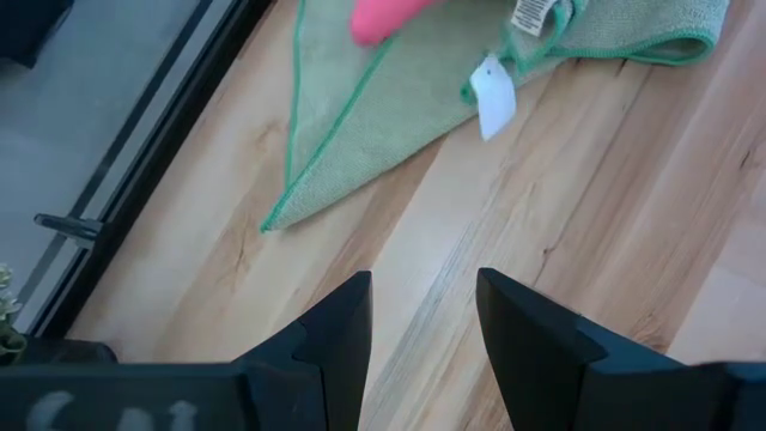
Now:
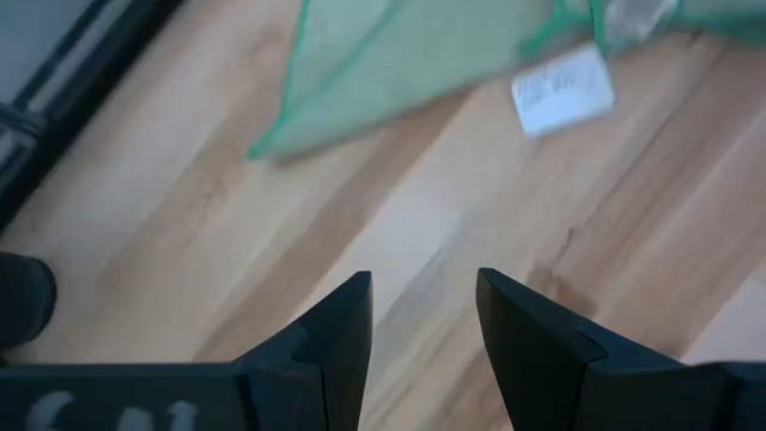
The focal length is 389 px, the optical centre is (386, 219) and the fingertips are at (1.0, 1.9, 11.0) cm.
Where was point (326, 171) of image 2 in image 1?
[330, 229]
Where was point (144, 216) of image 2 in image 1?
[182, 294]
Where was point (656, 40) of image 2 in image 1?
[588, 73]
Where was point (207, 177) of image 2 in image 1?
[232, 253]
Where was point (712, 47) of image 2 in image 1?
[638, 73]
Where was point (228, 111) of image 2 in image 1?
[242, 195]
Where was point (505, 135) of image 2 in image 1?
[478, 172]
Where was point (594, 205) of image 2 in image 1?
[562, 224]
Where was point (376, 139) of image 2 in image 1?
[369, 194]
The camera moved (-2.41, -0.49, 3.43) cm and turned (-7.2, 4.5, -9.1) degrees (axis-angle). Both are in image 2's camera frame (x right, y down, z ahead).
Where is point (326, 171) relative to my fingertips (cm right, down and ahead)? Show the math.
Match in image 1: (330, 229)
Lens distortion: small
Corrected for the turn = (330, 229) rotated by (7.2, -4.5, 9.1) degrees = (301, 168)
Shift in x = 301 - 326 = -25 px
Pixels from centre = 301 - 386 = -85 px
Depth = (focal length * move right - pixels from centre * move ahead) / shift = (389 * (-2.41) - (-85) * 3.43) / (-25) = (-937.49 - (-291.55)) / (-25) = -645.94 / (-25) = 25.8 cm
Right of the camera = (x - centre x) * depth / focal length = (326 - 386) * 25.8 / 389 = -4.0 cm
Down from the camera = (y - centre y) * depth / focal length = (171 - 219) * 25.8 / 389 = -3.2 cm
Offset = (right, down, depth) - fingertips = (-4.0, -3.2, 25.8) - (1.0, 1.9, 11.0) = (-5.0, -5.1, 14.8) cm
Between the fingers? no
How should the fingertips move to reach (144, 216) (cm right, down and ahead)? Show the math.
Match in image 1: (182, 294)
Lens distortion: small
Corrected for the turn = (182, 294) rotated by (7.2, -4.5, 9.1) degrees = (138, 210)
Shift in x = 138 - 144 = -6 px, too small to triangulate
Depth by eye ≈ 27.6 cm
Right of the camera ≈ -17.4 cm
Down from the camera ≈ -0.3 cm
Offset = (right, down, depth) - fingertips = (-17.4, -0.3, 27.6) - (1.0, 1.9, 11.0) = (-18.4, -2.2, 16.6) cm
Between the fingers? no
